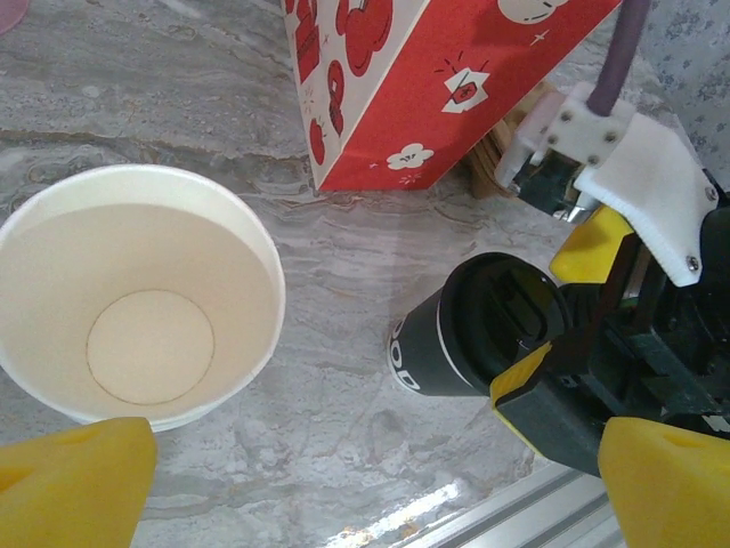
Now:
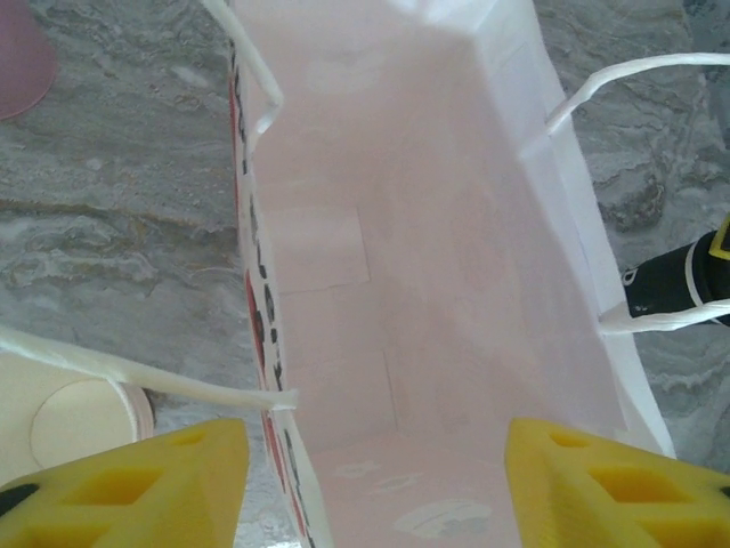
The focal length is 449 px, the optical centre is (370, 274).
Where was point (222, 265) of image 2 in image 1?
[249, 191]
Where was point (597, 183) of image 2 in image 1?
hidden
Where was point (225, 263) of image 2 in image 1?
[251, 188]
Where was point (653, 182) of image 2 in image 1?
hidden
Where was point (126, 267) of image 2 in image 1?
hidden
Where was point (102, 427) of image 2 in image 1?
[168, 342]
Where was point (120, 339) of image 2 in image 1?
hidden
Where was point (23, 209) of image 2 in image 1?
[14, 138]
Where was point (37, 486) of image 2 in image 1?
on the gripper
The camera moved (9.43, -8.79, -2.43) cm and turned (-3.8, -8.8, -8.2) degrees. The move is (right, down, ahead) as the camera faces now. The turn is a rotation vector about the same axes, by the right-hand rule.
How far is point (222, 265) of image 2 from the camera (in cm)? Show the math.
Same point in image 1: (249, 191)
Lens distortion: small
Corrected for the turn = (249, 191) rotated by (3.8, 8.8, 8.2) degrees = (334, 151)
Parallax in y = 151 - 265 = -114 px
Pixels from centre = 151 - 274 = -123 px
Depth = (focal length × move down - pixels from centre × move ahead) / parallax = (449 × (-8.79) - (-123) × (-2.43)) / (-114) = (-3946.71 - 298.89) / (-114) = -4245.6 / (-114) = 37.2 cm
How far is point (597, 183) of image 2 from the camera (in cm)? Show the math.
Same point in image 1: hidden, so can't triangulate
Depth ≈ 51.4 cm
